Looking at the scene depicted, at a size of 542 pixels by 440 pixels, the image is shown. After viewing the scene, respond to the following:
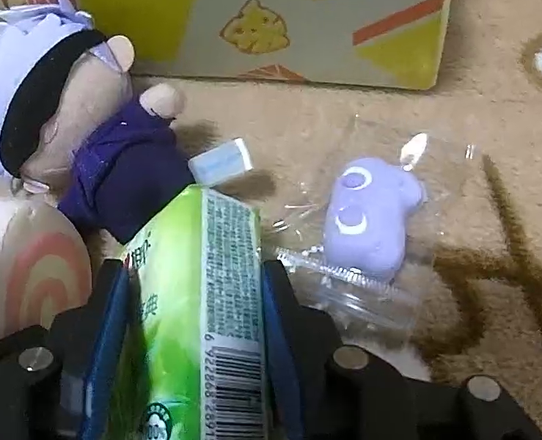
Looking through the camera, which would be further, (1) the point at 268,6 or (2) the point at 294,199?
(2) the point at 294,199

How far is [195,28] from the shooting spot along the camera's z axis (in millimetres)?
146

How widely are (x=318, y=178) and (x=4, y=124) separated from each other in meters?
0.112

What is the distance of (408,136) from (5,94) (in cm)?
14.3

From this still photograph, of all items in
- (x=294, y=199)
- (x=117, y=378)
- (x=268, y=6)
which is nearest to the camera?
(x=117, y=378)

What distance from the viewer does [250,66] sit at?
16.2 cm

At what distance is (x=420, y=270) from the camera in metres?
0.138

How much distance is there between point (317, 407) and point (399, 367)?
6.3cm

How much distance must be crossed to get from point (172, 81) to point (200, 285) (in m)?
0.109

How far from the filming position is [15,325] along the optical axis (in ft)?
0.387

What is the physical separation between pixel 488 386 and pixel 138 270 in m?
0.091

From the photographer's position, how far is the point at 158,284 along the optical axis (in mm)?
109

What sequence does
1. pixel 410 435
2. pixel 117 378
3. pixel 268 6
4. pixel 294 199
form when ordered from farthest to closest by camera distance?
1. pixel 294 199
2. pixel 268 6
3. pixel 117 378
4. pixel 410 435

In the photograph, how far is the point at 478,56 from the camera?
15.6 cm

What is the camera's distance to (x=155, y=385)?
0.303ft

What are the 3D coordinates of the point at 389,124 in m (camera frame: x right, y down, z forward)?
(0.044, -0.033, 0.157)

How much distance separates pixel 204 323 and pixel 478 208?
0.316ft

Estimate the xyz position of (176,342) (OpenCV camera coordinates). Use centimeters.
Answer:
(-2.0, 2.8, 9.6)

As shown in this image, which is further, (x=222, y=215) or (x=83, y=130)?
(x=83, y=130)

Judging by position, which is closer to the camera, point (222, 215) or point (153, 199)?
point (222, 215)

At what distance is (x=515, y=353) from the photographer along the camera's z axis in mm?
122

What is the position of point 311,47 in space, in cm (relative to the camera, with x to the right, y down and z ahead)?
(1.5, -5.8, 14.5)

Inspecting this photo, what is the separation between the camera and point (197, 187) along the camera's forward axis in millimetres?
121
